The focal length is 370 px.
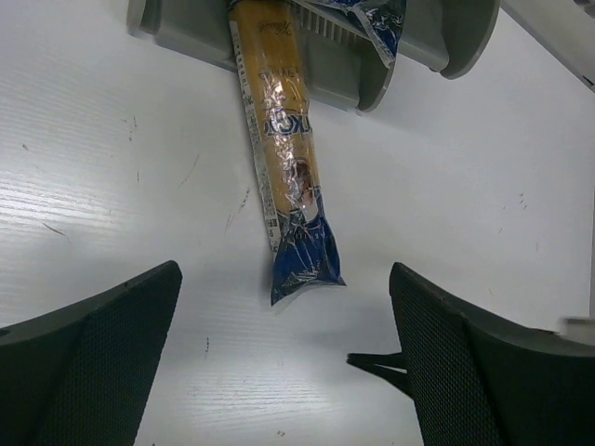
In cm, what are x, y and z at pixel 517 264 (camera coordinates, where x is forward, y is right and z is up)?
(58.6, 35.6, -6.1)

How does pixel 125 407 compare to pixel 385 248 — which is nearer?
pixel 125 407

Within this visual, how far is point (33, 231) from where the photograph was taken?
245 mm

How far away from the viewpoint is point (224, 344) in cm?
31.7

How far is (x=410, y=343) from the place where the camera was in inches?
4.63

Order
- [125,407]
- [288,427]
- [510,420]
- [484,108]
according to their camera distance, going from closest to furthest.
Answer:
1. [510,420]
2. [125,407]
3. [288,427]
4. [484,108]

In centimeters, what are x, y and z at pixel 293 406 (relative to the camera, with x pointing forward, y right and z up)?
(35.3, -0.4, -17.5)

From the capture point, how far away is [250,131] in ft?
1.051

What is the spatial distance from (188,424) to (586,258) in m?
0.809

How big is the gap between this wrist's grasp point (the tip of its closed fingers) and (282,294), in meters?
0.176

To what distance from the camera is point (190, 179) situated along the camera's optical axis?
0.996 feet

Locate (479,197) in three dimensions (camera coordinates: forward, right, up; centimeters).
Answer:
(53.1, 26.6, 4.2)

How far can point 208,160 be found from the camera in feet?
1.027

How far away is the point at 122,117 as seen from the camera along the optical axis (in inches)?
10.89

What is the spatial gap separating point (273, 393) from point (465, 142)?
1.371 ft

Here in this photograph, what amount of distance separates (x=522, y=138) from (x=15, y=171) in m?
0.679

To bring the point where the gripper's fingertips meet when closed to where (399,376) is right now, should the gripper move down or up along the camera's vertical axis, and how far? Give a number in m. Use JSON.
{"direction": "down", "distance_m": 0.086}

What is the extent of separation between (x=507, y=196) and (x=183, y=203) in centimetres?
50.5

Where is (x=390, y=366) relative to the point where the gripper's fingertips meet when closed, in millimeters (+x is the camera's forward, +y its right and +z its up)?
(101, 71, -80)

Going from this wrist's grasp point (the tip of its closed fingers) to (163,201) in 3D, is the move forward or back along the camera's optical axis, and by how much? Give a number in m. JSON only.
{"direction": "forward", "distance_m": 0.142}

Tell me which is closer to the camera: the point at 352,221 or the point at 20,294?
the point at 20,294

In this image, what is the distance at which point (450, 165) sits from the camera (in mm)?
496

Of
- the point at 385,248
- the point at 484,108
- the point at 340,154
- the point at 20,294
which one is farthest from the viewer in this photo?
the point at 484,108

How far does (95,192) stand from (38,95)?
0.243ft

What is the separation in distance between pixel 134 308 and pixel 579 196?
0.873 metres

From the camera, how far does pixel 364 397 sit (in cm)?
40.3

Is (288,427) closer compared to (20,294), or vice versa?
(20,294)
